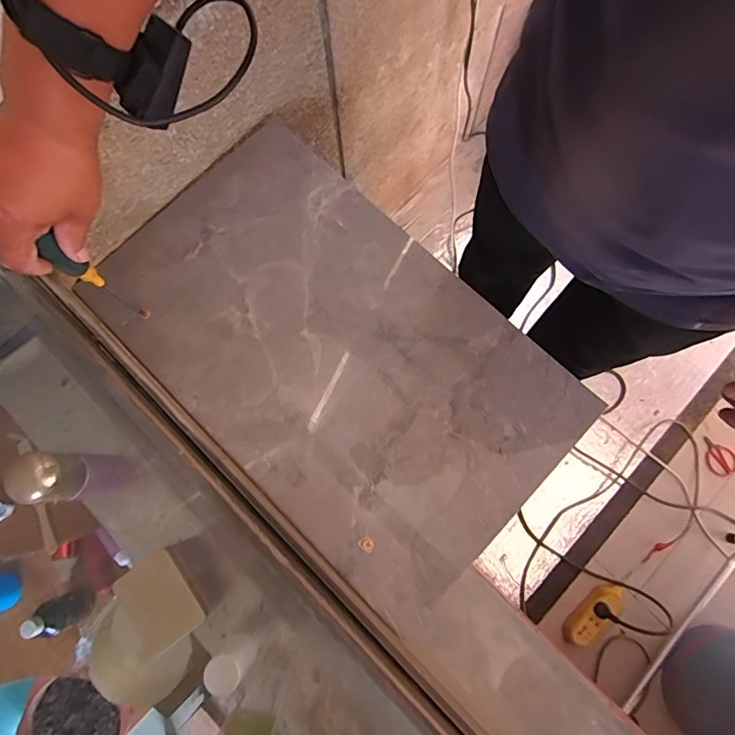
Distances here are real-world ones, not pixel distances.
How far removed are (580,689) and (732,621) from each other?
3.287 ft

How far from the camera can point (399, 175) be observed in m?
1.15

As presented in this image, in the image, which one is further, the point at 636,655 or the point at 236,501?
the point at 636,655

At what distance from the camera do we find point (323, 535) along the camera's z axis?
0.52 meters

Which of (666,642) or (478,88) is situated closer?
(666,642)

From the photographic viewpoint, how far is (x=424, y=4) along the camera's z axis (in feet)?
2.47

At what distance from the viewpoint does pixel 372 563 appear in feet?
1.69

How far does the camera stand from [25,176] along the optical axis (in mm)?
310

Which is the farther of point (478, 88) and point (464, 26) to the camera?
point (478, 88)

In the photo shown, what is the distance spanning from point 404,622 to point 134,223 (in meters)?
0.60

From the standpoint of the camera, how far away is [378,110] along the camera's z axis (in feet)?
2.88

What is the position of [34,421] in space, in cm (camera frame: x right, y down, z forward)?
(-40.2, 6.5, 54.1)

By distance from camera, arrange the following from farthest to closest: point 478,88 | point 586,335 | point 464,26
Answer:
1. point 478,88
2. point 464,26
3. point 586,335

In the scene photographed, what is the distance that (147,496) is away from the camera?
0.54m

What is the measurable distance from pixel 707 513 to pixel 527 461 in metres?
0.97

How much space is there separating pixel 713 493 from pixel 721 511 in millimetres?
54

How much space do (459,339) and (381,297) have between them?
0.11 m

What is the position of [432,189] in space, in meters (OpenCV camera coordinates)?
(0.179, -0.491, 1.239)

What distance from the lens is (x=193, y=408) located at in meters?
0.55

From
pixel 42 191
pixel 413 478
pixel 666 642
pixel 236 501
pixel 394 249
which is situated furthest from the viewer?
pixel 666 642

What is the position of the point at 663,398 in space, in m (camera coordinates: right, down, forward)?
(0.779, 0.080, 1.182)

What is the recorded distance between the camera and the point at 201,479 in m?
0.45

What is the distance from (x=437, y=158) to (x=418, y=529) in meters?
1.03
